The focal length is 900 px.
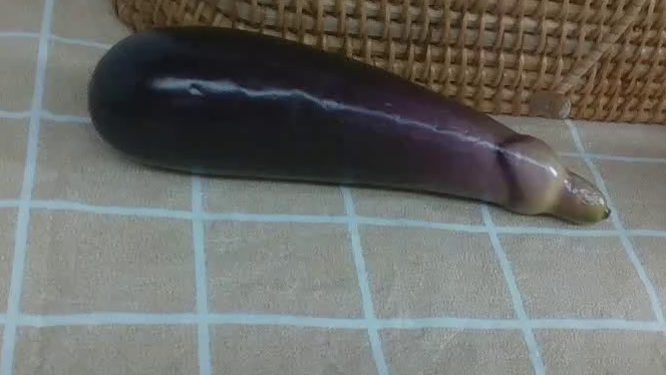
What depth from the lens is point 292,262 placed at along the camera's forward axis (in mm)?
265

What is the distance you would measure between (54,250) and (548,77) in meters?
0.179

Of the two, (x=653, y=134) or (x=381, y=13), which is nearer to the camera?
(x=381, y=13)

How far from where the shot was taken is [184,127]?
26.5 centimetres

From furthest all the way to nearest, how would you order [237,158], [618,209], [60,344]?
[618,209] → [237,158] → [60,344]

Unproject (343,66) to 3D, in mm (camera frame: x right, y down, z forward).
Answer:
(3, -37, 283)

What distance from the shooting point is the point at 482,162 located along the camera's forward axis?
0.286m

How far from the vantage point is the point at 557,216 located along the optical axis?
1.000 ft

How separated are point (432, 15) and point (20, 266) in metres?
0.149

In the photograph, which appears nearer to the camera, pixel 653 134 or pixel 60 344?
pixel 60 344

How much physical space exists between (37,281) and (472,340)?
0.398 ft

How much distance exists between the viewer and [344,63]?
0.284 metres

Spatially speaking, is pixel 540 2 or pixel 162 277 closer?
pixel 162 277

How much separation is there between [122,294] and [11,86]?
9.1 cm

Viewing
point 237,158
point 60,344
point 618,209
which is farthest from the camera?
point 618,209

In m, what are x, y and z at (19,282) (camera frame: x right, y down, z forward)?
(-0.082, 0.025, 0.238)

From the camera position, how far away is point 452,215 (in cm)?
29.7

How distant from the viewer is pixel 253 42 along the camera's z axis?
278 millimetres

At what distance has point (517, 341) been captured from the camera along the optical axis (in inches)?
10.36

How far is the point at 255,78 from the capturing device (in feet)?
0.880

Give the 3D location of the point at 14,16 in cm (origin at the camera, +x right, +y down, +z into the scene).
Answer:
(-11.0, -5.9, 31.9)

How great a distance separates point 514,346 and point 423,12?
0.365 ft

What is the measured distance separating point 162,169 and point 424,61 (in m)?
0.096
